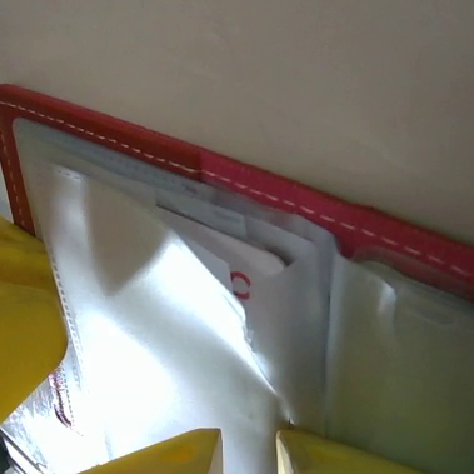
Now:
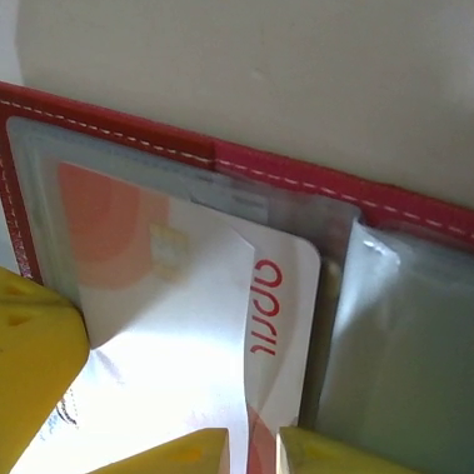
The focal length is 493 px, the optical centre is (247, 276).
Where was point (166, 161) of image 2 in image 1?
moved
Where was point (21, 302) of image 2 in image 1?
out of view
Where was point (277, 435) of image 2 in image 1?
moved
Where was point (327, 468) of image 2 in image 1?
on the gripper
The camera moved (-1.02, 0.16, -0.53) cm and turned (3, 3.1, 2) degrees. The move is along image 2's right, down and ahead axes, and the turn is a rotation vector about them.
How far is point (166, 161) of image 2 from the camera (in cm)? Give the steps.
In image 1: it moved, so can't triangulate
Depth by eye ~ 8.1 cm
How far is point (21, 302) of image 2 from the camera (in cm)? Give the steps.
In image 1: out of view, so can't triangulate
Depth by eye ~ 10.7 cm
